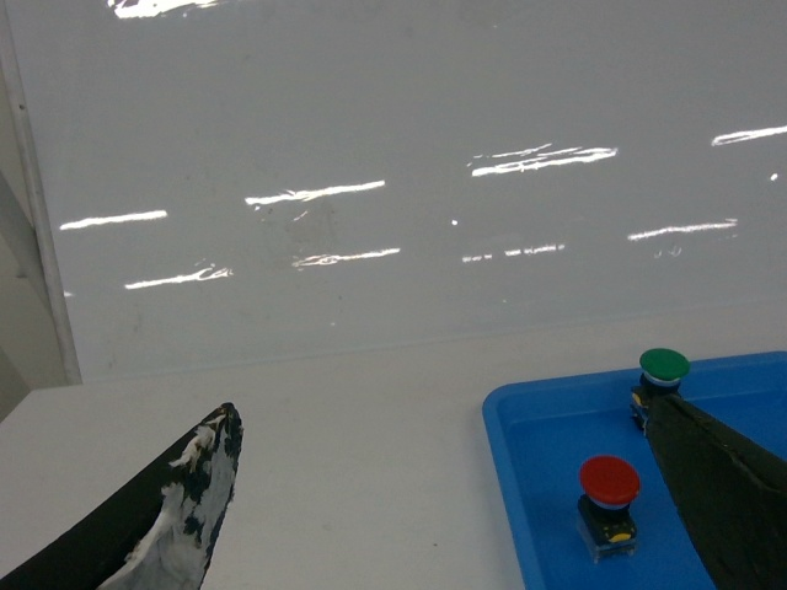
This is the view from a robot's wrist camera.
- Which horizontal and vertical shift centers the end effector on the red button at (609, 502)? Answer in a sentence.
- Pointing the fingers straight at the red button at (609, 502) calls for a shift of 12.2 cm to the right and 19.9 cm down.
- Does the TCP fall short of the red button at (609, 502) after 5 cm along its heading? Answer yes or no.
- yes
